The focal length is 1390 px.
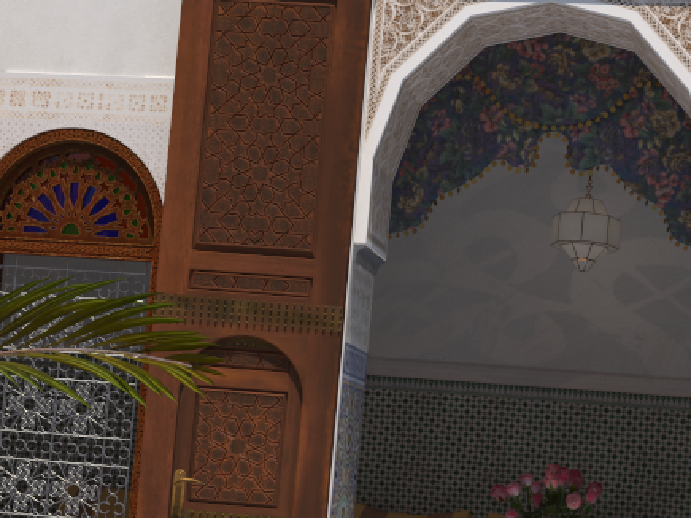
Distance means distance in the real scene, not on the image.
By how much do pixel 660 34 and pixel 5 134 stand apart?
207 centimetres

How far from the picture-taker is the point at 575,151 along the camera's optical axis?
14.7ft

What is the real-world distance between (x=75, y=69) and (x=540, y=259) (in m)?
2.60

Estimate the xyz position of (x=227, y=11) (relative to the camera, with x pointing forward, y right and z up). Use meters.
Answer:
(4.45, -0.34, 0.73)

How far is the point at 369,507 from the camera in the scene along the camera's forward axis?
6.36 metres

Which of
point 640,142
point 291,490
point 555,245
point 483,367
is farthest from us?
point 483,367

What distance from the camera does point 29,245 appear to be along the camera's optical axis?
181 inches

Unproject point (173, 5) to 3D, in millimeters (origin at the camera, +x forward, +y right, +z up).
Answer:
(4614, -522, 772)

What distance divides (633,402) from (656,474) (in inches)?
13.7

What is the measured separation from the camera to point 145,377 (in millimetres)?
3474

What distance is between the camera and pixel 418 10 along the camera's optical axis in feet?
14.4

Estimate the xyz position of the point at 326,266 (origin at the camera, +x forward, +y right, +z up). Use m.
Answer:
(4.25, -0.05, -0.03)

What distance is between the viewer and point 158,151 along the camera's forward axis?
4531 mm

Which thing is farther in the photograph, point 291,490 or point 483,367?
point 483,367

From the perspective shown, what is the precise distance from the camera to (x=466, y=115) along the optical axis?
15.1ft

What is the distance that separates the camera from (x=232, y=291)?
169 inches

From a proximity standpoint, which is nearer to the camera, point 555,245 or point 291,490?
point 291,490

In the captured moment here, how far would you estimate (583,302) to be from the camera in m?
6.41

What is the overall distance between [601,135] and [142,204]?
1.46 metres

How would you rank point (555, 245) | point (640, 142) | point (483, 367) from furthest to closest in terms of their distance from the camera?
1. point (483, 367)
2. point (555, 245)
3. point (640, 142)

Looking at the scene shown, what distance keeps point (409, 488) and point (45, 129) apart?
2.63m

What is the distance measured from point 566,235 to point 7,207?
2.11m
